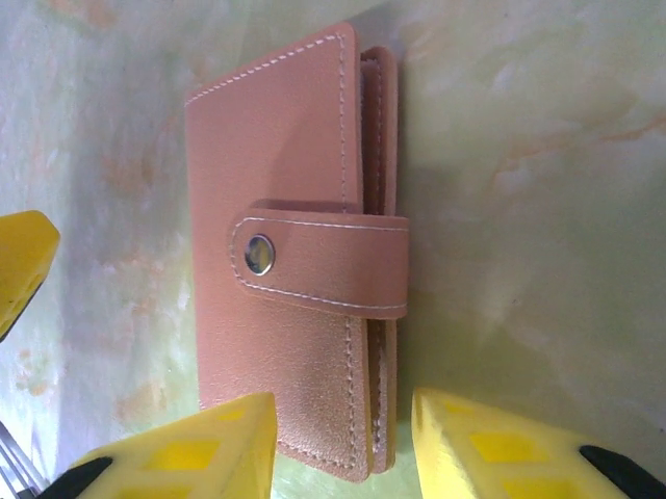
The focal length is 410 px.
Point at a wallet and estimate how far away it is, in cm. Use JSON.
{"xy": [302, 239], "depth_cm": 9.0}
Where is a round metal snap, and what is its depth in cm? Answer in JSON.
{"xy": [260, 252], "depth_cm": 9.7}
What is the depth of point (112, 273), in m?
0.23
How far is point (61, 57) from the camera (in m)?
0.26
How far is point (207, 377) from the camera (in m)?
0.13
